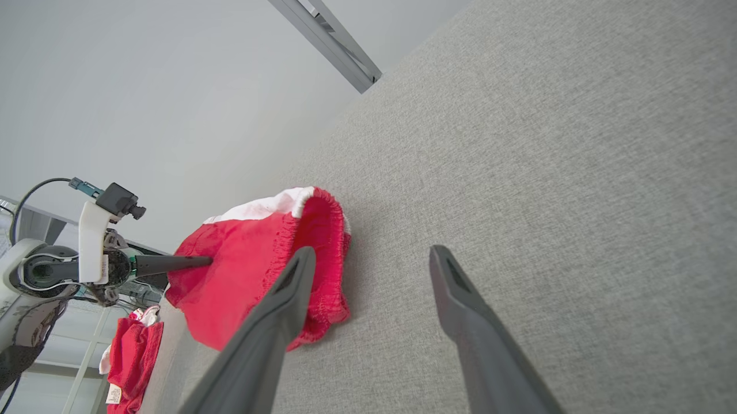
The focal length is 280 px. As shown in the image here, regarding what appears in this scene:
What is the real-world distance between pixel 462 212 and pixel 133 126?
83.4 cm

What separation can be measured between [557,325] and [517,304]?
17mm

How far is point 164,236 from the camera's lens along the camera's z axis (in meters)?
1.01

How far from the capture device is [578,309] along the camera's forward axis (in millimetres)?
111

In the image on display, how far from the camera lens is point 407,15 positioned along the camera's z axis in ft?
1.78

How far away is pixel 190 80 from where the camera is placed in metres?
0.61

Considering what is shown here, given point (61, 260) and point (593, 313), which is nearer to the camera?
point (593, 313)

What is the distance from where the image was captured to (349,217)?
9.43 inches

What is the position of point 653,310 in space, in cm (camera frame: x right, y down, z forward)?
(10.1, 3.7, 9.6)

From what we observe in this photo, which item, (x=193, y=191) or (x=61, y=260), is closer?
(x=61, y=260)

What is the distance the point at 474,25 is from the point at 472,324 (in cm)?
29.4

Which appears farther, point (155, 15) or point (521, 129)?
point (155, 15)

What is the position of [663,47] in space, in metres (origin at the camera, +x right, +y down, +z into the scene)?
(0.151, -0.081, 0.136)

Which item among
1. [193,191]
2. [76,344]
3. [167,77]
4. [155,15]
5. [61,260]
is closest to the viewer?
[61,260]

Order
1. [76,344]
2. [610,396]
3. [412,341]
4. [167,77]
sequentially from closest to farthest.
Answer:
[610,396] → [412,341] → [167,77] → [76,344]

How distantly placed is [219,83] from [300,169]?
0.40m

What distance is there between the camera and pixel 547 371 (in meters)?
0.11

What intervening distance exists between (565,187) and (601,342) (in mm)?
69

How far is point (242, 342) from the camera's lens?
65 mm

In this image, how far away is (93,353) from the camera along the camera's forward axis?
169.3 cm

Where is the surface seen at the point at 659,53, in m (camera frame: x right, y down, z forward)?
(0.149, -0.078, 0.135)

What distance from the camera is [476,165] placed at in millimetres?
178

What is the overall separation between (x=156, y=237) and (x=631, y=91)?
126.1 cm
